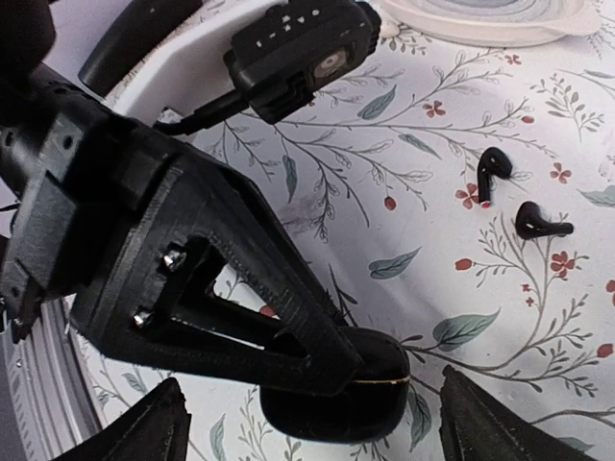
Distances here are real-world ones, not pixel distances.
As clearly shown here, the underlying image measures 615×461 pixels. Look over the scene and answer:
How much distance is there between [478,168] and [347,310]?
9.7 centimetres

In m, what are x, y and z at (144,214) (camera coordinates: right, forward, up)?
(-0.042, 0.076, 0.004)

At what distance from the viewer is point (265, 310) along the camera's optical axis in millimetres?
165

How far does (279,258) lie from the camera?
0.09 metres

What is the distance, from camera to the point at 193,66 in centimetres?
9.3

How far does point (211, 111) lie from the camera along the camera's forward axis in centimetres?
10.6

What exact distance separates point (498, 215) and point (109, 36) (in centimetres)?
51.9

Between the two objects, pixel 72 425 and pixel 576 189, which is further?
pixel 72 425

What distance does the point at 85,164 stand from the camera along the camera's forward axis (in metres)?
0.06

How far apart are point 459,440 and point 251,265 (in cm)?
8.2

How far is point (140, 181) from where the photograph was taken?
72mm

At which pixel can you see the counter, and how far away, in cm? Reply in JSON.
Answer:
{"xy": [578, 317], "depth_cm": 10.9}

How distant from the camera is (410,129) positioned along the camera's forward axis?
18.0 cm

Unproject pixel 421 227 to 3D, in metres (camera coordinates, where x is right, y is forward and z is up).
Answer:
(0.055, 0.155, 0.001)

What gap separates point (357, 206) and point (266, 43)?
0.10 metres

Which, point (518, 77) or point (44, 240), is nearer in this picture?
point (44, 240)

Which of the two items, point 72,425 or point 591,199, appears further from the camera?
point 72,425

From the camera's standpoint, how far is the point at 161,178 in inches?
2.95
